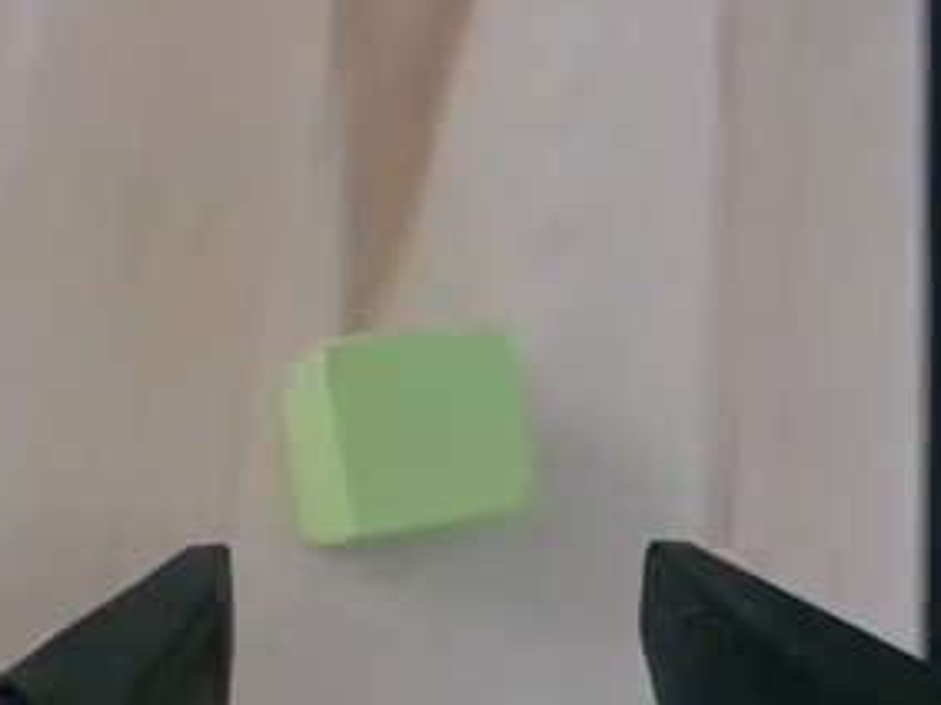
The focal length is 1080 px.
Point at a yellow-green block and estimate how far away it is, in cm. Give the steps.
Location: (413, 430)
Endpoints: (392, 329), (419, 530)
Apparent size = √((419 − 392)² + (530 − 329)²) = 203 px
Real size ≈ 3.0 cm
Distance from the camera = focal length × real size / apparent size = 1080 × 3.0 / 203 = 16.0 cm
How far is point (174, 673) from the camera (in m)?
0.080
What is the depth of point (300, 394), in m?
0.173
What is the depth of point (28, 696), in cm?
7.2
